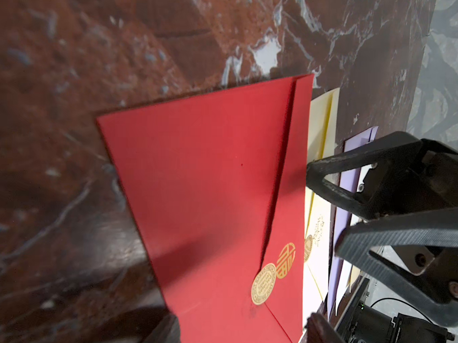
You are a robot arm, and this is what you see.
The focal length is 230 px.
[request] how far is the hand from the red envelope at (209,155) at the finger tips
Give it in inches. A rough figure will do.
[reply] 3 inches
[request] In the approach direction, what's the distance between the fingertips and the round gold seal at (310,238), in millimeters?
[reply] 98 millimeters
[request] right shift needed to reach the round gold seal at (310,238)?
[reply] Yes
